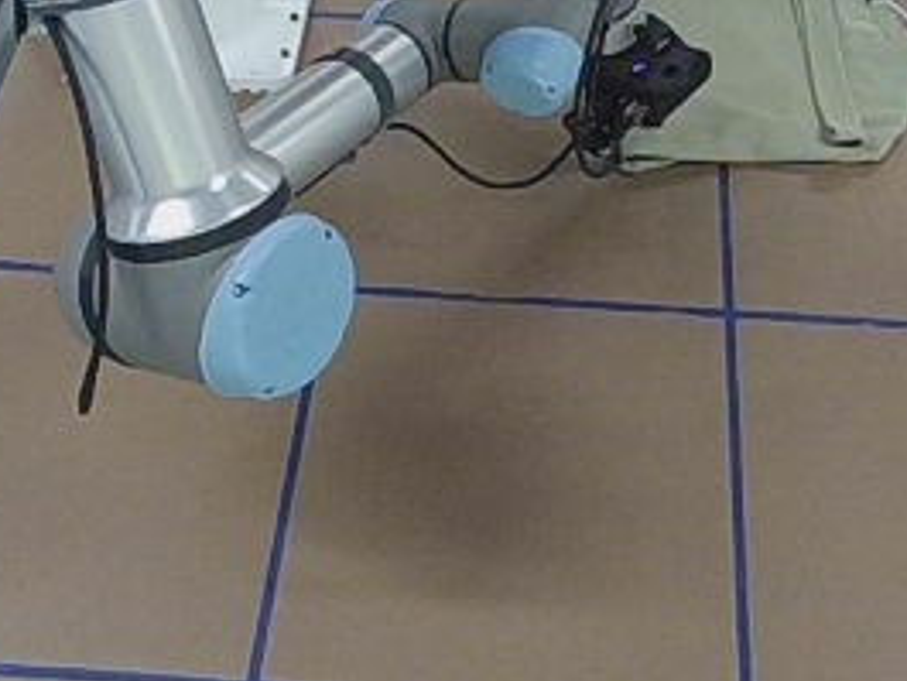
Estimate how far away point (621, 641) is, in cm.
104.7
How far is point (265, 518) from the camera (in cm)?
111.0
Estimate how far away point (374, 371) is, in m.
1.194
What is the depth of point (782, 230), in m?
1.300
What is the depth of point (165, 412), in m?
1.164
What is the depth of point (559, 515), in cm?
111.2
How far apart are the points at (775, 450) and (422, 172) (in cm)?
47.3
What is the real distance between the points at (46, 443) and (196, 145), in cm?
52.9
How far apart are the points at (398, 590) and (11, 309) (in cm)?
48.7
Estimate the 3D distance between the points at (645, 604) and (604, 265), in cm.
36.1
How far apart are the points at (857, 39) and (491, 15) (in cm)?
59.0
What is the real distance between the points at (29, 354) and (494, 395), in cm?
44.3
